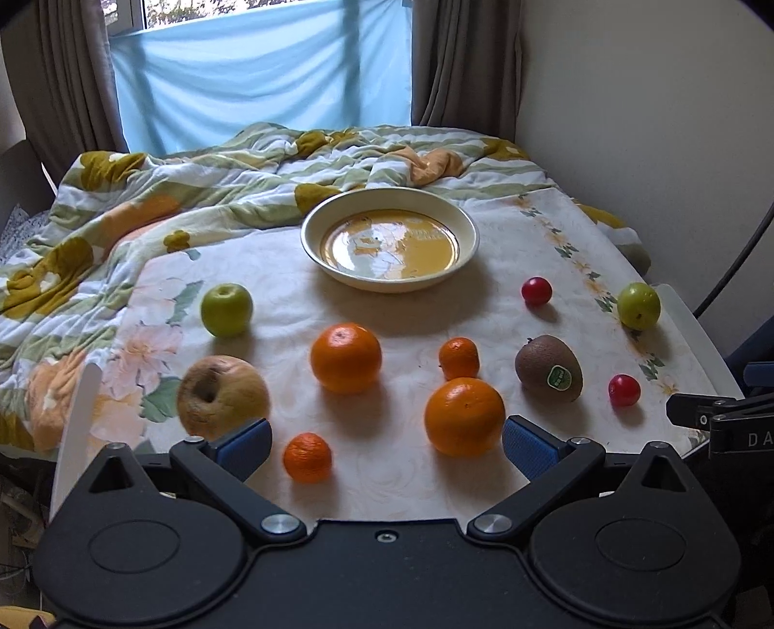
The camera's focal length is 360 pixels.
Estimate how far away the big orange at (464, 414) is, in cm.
25.1
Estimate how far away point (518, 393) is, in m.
0.292
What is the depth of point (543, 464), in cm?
10.4
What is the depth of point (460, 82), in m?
1.197
